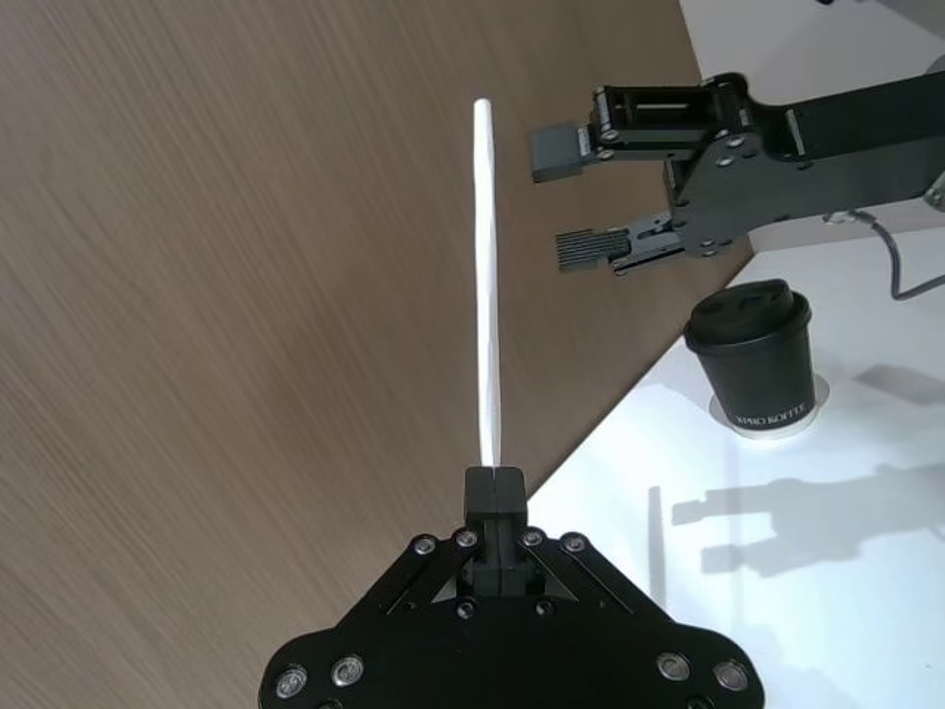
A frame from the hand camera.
Prompt: What's the camera's distance to the cup? Give it in centimetres. Digits only.
Response: 41.1

Prompt: Compute the real length of the cup. Give it in centimetres. Digits only.
Response: 11.3

Prompt: depth of the table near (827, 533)
Give it in centimetres. Digits only.
Response: 35.1

